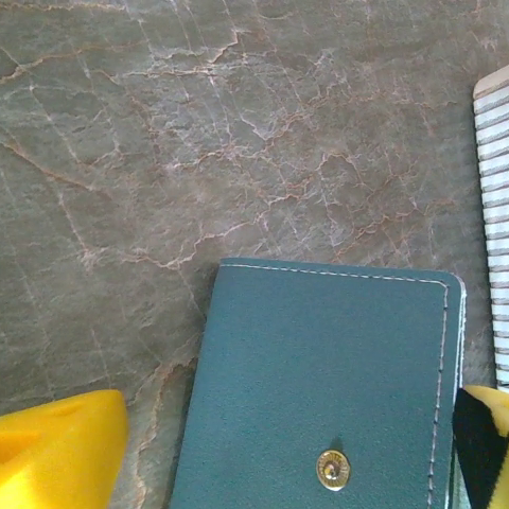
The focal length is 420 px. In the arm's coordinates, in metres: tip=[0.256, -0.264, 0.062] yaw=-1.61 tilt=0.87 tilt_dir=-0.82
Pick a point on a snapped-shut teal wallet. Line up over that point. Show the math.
Snapped-shut teal wallet: at (323, 357)
Spot straight below the gripper: (216, 388)
Offset right in the image ~ 0.017 m
Offset up in the image ~ 0.010 m
Image right, in the arm's axes = (cos(yaw), sin(yaw)) = (cos(-1.61), sin(-1.61)) = (-0.039, -0.999)
Image up, in the arm's axes = (-sin(yaw), cos(yaw)) = (0.999, -0.039)
Move = offset right * image right + offset up * image up = 0.017 * (-0.039, -0.999) + 0.010 * (0.999, -0.039) = (0.009, -0.017) m
Goal = tip + move = (0.256, -0.264) + (0.009, -0.017) = (0.265, -0.281) m
Distance to move = sqrt(0.009**2 + (-0.017)**2) = 0.019 m
Already lined up (within 0.02 m)? 0.019 < 0.02, so yes
